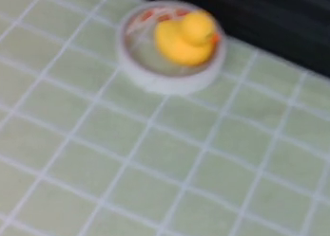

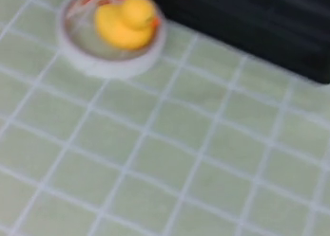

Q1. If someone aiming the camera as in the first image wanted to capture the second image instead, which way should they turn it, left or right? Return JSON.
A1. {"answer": "right"}

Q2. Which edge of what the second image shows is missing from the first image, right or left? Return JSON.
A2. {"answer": "right"}

